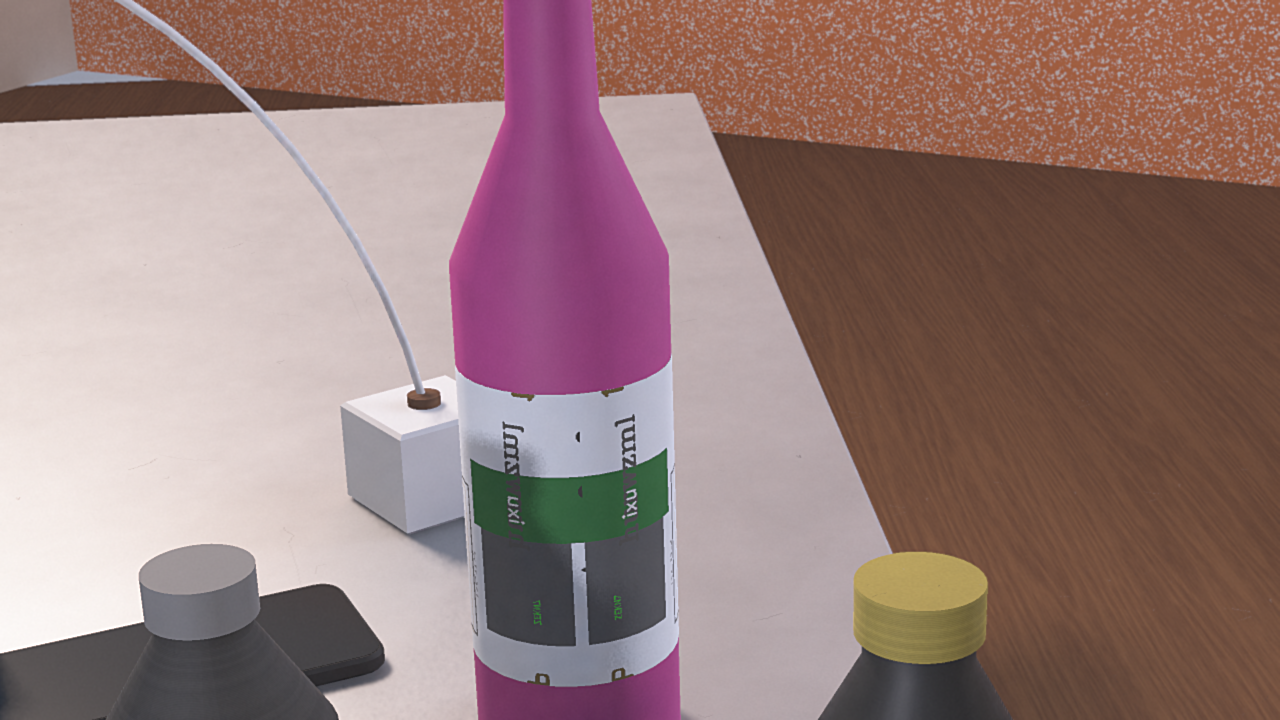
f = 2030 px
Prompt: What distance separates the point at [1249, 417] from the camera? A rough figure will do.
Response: About 9 ft.

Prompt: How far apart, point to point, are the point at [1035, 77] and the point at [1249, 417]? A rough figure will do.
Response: About 4 ft.

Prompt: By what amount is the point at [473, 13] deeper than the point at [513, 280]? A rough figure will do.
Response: About 12 ft.

